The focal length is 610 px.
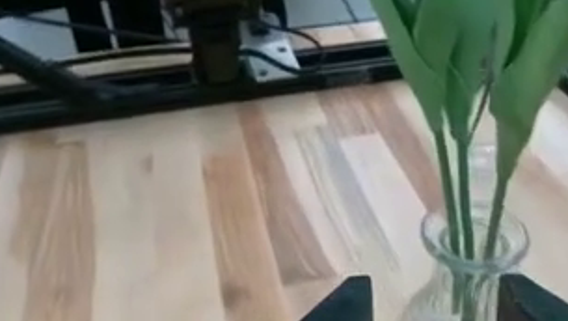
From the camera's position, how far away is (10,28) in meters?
0.938

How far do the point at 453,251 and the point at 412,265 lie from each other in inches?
7.20

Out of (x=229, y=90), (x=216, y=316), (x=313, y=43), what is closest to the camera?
(x=216, y=316)

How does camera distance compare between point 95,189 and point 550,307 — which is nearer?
point 550,307

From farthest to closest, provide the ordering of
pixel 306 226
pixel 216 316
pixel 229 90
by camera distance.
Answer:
1. pixel 229 90
2. pixel 306 226
3. pixel 216 316

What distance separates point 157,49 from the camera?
80.2 centimetres

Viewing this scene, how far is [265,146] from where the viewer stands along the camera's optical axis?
609 mm

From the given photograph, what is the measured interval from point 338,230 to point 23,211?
0.271m

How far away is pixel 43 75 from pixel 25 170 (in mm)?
102

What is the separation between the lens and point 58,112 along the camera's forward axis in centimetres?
67.4

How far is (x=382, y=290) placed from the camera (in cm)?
43.1

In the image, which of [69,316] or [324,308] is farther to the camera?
[69,316]

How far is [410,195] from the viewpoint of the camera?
524 millimetres

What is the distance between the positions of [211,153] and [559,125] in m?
0.358

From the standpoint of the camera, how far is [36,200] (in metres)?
0.565

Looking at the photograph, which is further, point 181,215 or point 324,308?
point 181,215

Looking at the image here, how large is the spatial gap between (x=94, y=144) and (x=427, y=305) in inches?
17.07

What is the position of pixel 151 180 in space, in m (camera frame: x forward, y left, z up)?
(0.578, 0.117, -0.019)

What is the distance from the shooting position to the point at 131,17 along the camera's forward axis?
1.013 meters

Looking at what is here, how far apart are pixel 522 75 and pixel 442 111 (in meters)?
0.080

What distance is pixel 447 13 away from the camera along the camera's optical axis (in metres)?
0.236

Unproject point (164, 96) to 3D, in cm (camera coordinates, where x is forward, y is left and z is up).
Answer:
(68.3, 12.4, 6.8)

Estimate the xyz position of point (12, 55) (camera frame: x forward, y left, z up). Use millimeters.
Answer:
(631, 255, 99)
